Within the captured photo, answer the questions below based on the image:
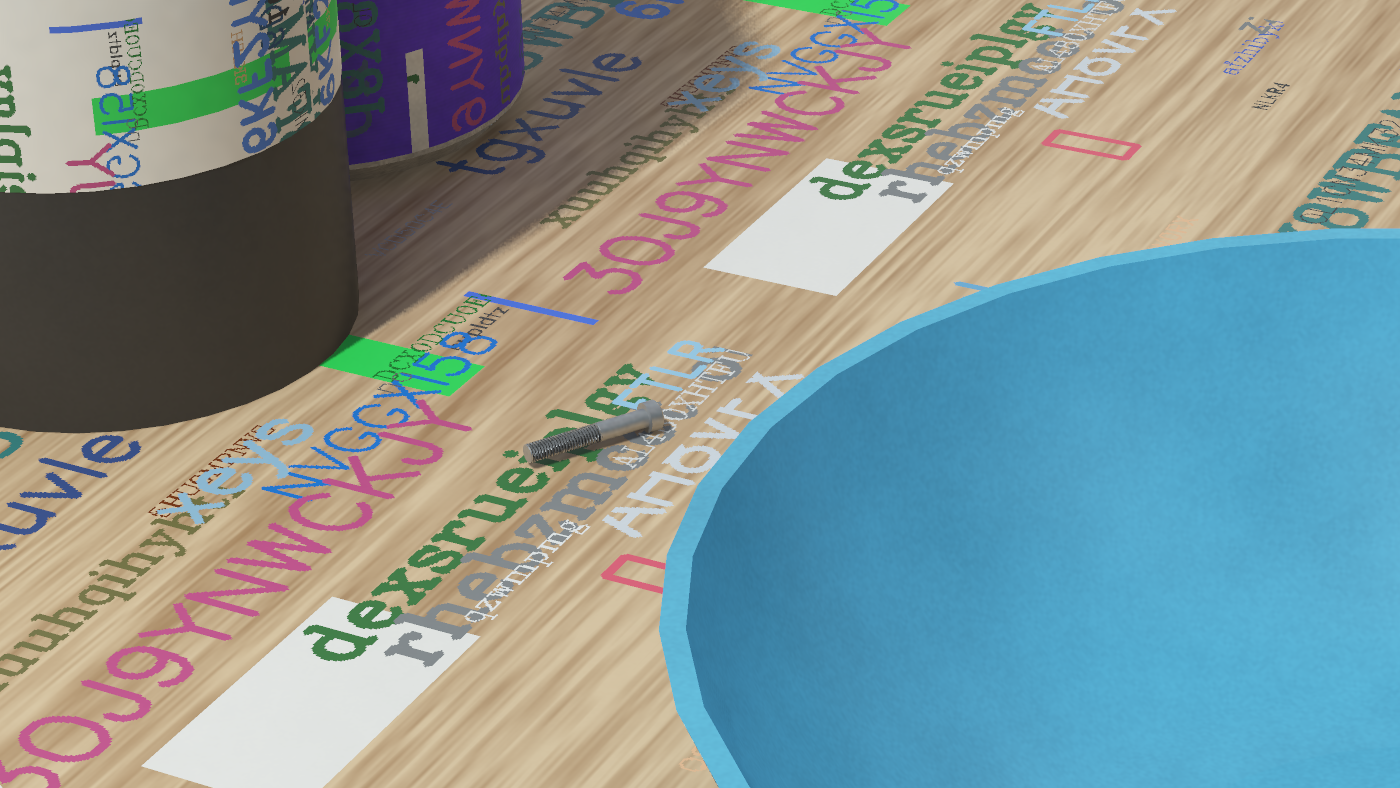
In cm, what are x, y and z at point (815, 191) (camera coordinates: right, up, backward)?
(1.9, 3.4, -61.9)

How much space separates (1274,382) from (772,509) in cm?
8.2

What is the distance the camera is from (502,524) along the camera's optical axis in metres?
0.525

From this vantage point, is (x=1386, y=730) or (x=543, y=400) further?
(x=543, y=400)

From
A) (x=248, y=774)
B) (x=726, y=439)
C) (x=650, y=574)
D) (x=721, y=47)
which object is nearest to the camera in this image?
(x=248, y=774)

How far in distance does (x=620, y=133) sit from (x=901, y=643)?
207 mm

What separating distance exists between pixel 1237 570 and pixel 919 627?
4.9 cm

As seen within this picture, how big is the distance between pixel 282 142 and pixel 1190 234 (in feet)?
0.502

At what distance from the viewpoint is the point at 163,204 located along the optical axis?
0.537 metres

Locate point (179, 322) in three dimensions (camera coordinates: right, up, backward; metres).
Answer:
(-0.077, 0.011, -0.546)

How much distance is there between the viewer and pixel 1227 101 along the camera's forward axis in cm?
64.7

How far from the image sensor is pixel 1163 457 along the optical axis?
0.482 meters

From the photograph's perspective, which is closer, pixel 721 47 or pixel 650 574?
pixel 650 574

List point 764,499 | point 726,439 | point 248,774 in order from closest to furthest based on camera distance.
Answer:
1. point 764,499
2. point 248,774
3. point 726,439

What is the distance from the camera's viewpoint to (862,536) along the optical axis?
1.493 ft

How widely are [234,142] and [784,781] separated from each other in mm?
167

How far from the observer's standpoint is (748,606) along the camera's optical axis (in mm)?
430

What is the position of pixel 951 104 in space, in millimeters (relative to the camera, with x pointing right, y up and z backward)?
(44, 51, -648)

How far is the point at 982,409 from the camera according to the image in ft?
1.549

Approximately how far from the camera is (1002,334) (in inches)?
18.66

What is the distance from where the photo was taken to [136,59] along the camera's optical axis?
0.525 m

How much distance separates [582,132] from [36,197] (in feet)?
0.439

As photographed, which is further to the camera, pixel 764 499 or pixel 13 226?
pixel 13 226
